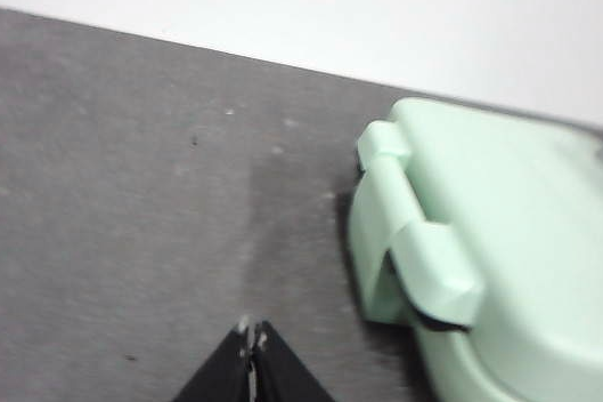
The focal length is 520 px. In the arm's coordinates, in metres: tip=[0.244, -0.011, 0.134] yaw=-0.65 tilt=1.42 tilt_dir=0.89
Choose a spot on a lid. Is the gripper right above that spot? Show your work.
Lid: at (500, 254)
Going straight down, the gripper lands: below the picture
Gap right in the picture ≈ 0.119 m
Gap up in the picture ≈ 0.104 m
Picture right, in the arm's axes = (cos(yaw), sin(yaw)) = (cos(-0.65), sin(-0.65)) = (0.796, -0.605)
Picture up, in the arm's axes = (-sin(yaw), cos(yaw)) = (0.605, 0.796)
Move = gap right · picture right + gap up · picture up = 0.119 · (0.796, -0.605) + 0.104 · (0.605, 0.796) = (0.158, 0.011) m
Goal = tip + move = (0.244, -0.011) + (0.158, 0.011) = (0.402, 0.000) m
Distance to move = √(0.158² + 0.011²) = 0.158 m
Lined up (within 0.02 m)? 0.158 ≥ 0.02, so no
